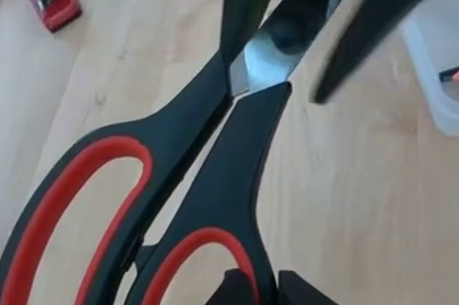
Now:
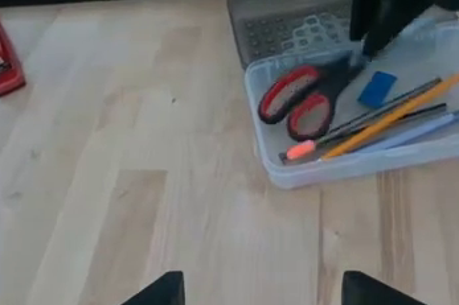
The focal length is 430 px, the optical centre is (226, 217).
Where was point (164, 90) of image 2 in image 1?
hidden
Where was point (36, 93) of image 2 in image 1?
[94, 23]
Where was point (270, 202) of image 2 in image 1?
[428, 150]
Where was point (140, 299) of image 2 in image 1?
on the gripper
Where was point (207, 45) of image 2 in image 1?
out of view
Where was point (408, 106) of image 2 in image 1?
out of view
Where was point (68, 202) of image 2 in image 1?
hidden
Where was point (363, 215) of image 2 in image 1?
out of view
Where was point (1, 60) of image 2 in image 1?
out of view
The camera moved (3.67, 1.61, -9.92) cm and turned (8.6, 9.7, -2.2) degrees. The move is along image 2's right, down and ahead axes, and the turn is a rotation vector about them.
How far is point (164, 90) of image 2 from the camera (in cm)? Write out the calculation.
Match in image 1: hidden, so can't triangulate
Estimated depth ≈ 45.9 cm
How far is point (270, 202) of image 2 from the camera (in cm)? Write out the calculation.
Match in image 1: (428, 150)
Lens distortion: small
With the camera's turn undone = (428, 150) rotated by (-8.6, -9.7, 2.2) degrees = (344, 223)
Shift in x = 344 − 270 = 74 px
Pixels from centre = 344 − 226 = 118 px
Depth = (focal length × move right − pixels from centre × move ahead) ÷ shift = (430 × 3.67 − 118 × (-9.92)) ÷ 74 = (1578.1 − (-1170.56)) ÷ 74 = 2748.66 ÷ 74 = 37.1 cm
